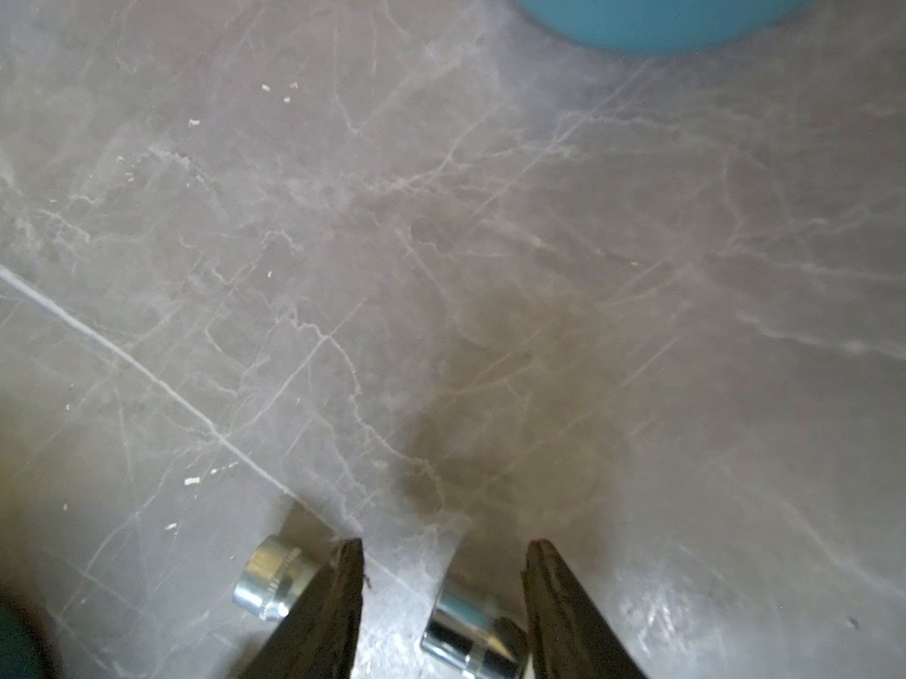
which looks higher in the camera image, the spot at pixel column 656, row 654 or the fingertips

the fingertips

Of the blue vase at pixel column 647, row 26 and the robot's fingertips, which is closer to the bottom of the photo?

the robot's fingertips

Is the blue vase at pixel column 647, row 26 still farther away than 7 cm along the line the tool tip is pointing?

nope

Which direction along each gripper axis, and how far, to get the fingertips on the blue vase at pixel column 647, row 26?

right: 4.9 cm, up: 10.9 cm, forward: 4.9 cm

